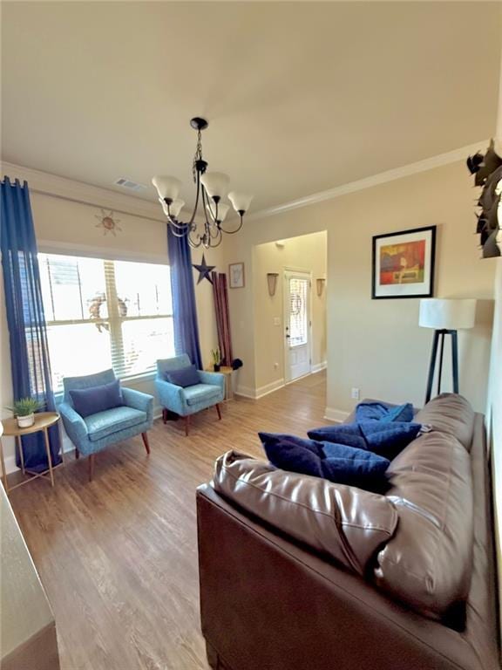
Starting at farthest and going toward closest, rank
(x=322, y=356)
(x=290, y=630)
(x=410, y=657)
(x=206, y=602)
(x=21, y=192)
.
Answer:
(x=322, y=356) > (x=21, y=192) > (x=206, y=602) > (x=290, y=630) > (x=410, y=657)

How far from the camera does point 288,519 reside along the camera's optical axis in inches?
35.0

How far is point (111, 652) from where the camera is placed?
127 cm

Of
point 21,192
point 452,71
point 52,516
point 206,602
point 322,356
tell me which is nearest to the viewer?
point 206,602

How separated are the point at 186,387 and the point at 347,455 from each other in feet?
8.96

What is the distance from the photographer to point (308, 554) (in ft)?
2.76

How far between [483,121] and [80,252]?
376cm

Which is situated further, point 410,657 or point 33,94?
point 33,94

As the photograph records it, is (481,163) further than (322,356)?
No

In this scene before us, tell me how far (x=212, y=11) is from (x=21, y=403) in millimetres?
2900

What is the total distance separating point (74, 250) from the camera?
3029 millimetres

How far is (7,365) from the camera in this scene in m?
2.60

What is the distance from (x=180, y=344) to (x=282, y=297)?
78.8 inches

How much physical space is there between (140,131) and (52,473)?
2.97 meters

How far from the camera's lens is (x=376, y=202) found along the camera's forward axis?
3104 millimetres

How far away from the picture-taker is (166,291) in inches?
157

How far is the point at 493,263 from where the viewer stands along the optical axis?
2516 mm

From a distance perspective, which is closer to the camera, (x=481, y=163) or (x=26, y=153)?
(x=481, y=163)

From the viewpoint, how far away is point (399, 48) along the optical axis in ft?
4.90

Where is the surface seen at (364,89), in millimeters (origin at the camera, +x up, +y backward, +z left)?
(1529, -1775, -709)

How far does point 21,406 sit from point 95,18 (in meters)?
2.58

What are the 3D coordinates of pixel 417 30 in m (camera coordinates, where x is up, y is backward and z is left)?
(1.49, -1.40, -0.82)

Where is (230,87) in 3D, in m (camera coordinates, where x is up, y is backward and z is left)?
(1.49, -1.72, 0.12)
